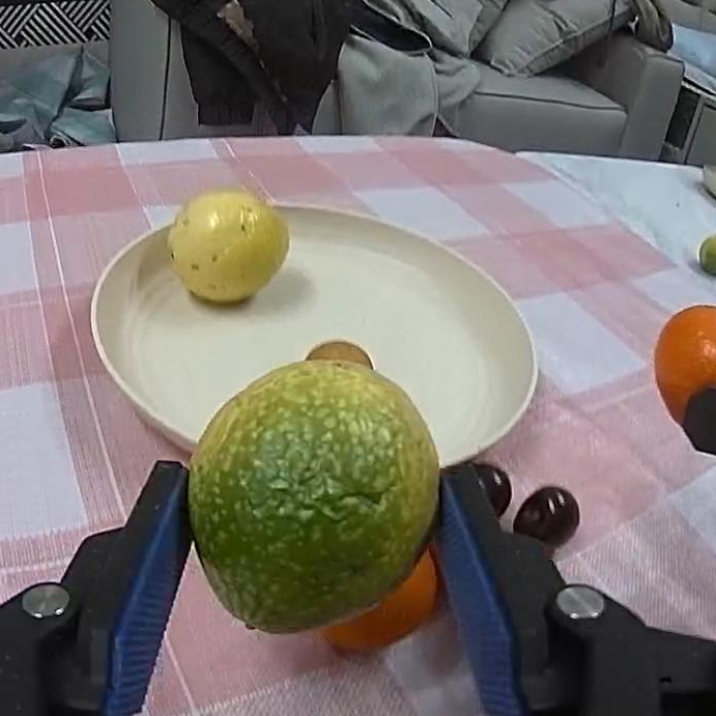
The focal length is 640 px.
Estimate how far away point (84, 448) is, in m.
0.23
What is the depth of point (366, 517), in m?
0.11
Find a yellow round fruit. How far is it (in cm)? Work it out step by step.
Pixel: (228, 241)
Endpoints: (185, 285), (266, 203)
Span in the image = sqrt((266 - 185)^2 + (285 - 203)^2) = 115 px
Physical span ≈ 5.4 cm
Distance = focal length * physical span / span in the image = 640 * 5.4 / 115 = 30.1 cm
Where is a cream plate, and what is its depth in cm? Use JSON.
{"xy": [435, 325], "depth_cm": 32.3}
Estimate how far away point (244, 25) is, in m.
0.87
